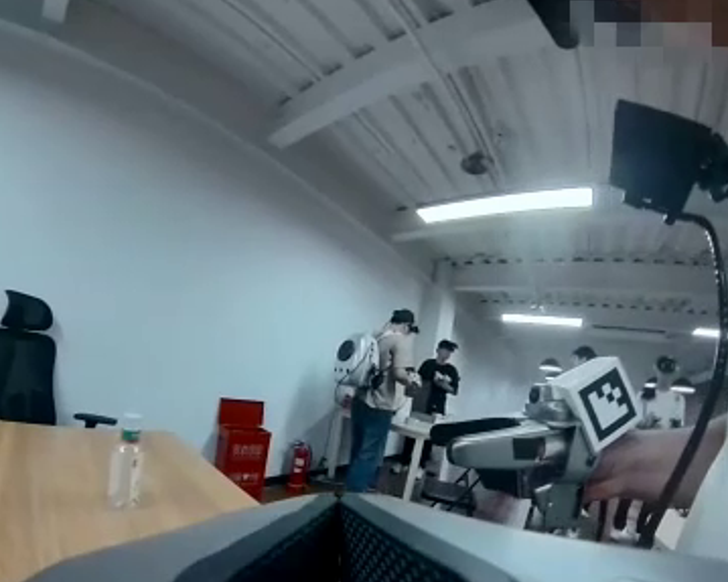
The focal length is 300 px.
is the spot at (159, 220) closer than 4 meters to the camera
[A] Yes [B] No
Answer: A
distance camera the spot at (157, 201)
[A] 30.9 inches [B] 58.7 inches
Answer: B
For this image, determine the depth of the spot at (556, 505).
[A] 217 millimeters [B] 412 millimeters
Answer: A
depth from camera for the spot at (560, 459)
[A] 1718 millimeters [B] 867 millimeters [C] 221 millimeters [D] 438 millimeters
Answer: C
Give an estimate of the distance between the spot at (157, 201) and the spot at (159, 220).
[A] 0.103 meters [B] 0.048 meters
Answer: A
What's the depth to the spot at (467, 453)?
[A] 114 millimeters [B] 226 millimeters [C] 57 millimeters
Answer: B
